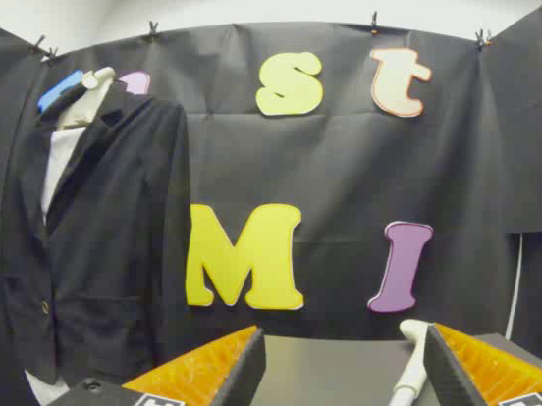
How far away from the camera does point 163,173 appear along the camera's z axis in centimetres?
49.6

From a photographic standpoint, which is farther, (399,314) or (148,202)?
(399,314)

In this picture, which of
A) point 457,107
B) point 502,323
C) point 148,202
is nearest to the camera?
point 148,202

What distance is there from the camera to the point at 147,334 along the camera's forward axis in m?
0.428

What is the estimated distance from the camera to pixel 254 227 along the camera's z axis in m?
0.832

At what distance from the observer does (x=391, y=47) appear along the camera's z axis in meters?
0.863

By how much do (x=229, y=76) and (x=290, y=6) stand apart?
453 mm

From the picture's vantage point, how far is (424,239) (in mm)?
807

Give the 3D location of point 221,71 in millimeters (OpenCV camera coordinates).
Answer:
(-188, -492, 957)

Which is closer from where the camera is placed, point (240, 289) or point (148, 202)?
point (148, 202)

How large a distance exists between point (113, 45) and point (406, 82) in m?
1.202

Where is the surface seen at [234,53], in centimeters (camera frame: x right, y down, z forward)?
(-15.6, -57.6, 96.5)

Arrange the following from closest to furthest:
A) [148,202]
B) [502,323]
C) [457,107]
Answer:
[148,202], [502,323], [457,107]

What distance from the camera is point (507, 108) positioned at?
0.685 metres

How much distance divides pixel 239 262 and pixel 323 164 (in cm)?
37.9

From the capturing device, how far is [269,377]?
42.6cm

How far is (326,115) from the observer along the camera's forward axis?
2.870 feet

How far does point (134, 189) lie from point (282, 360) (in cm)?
40.8

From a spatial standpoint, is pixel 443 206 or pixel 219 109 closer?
pixel 443 206

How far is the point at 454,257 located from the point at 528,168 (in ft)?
1.191

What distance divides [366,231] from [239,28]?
92.3 centimetres

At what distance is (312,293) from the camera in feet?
2.702

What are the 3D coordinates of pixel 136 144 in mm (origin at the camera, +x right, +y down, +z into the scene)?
(-231, -109, 491)
